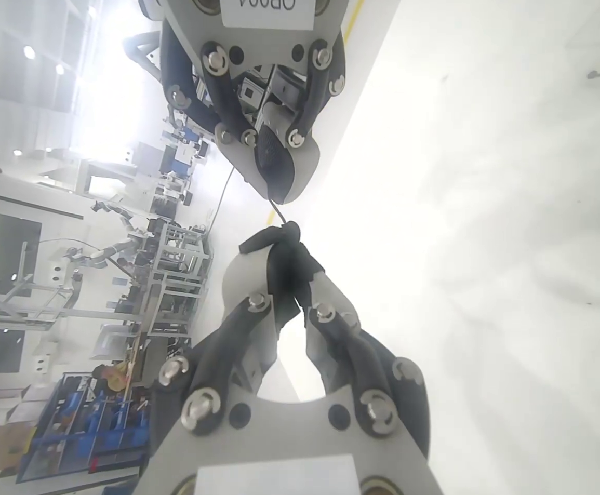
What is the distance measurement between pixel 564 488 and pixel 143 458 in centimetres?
565.6

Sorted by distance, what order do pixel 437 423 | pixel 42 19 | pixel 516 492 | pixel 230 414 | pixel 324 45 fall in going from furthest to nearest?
1. pixel 42 19
2. pixel 437 423
3. pixel 516 492
4. pixel 324 45
5. pixel 230 414

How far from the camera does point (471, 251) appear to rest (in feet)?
0.802

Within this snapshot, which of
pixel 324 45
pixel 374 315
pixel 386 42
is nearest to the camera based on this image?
pixel 324 45

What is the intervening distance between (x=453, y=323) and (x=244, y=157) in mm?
251

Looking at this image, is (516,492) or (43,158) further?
(43,158)

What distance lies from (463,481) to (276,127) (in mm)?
315

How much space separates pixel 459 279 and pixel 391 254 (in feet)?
0.287

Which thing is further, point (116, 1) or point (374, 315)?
point (116, 1)

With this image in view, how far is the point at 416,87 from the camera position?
1.182 ft

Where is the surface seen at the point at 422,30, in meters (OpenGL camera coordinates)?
(0.192, 0.340, -0.379)

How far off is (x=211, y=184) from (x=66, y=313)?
3388 millimetres

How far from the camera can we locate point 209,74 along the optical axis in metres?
0.092

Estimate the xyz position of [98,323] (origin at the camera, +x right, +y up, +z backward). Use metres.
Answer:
(-3.444, -1.303, -3.801)

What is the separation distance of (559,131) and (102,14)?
291.82 inches

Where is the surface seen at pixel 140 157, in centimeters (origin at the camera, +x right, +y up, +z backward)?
(-378.6, 212.2, -538.9)

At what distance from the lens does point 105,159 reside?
504.8cm

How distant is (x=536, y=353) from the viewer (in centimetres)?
18.8

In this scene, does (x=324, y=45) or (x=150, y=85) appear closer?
(x=324, y=45)

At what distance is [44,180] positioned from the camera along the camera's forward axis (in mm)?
4192

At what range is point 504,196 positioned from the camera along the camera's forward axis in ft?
0.768

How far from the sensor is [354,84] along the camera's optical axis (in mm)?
1705

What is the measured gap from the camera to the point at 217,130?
0.373ft
